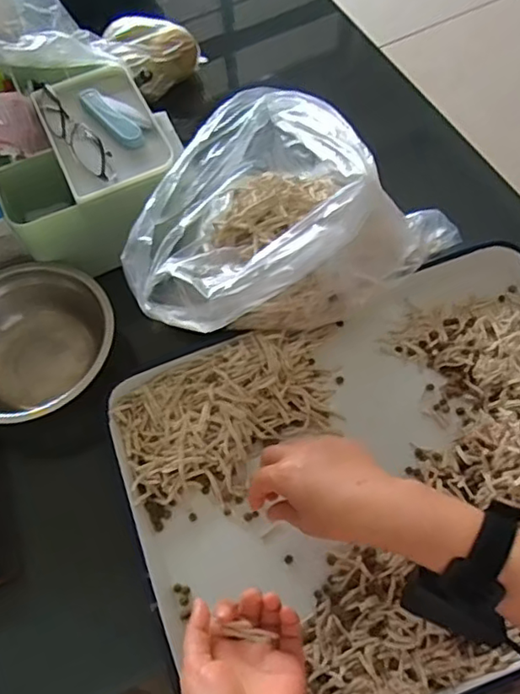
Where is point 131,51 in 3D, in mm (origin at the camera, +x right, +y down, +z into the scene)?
(-157, -362, 731)

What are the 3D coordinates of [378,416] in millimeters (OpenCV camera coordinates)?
(113, 66, 559)

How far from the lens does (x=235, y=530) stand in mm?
516

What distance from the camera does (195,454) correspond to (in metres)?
0.53

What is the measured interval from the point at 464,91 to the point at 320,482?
1.23 meters

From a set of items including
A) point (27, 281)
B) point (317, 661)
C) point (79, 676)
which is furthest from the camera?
point (27, 281)

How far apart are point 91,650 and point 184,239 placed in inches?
15.22

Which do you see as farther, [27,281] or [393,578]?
[27,281]

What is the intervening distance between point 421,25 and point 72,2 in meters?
0.94

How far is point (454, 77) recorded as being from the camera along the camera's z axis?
1360 millimetres

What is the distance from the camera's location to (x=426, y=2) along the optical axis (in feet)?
4.96

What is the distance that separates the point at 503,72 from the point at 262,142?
0.99 m

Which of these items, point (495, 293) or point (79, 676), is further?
point (495, 293)

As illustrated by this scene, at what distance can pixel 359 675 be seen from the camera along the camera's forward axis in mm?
449

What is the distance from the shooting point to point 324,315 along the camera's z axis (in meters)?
0.57

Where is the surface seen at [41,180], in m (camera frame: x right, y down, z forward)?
(-0.227, -0.173, 0.616)

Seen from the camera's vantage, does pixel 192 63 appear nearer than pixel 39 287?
No

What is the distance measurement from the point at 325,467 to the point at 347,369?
0.540ft

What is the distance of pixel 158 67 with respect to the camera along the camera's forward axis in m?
0.73

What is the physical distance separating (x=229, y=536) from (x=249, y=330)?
0.20 m

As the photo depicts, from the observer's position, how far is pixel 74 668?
1.676 feet

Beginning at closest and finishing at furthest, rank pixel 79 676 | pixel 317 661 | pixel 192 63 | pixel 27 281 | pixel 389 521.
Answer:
pixel 389 521, pixel 317 661, pixel 79 676, pixel 27 281, pixel 192 63

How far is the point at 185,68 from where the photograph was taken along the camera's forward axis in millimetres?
765
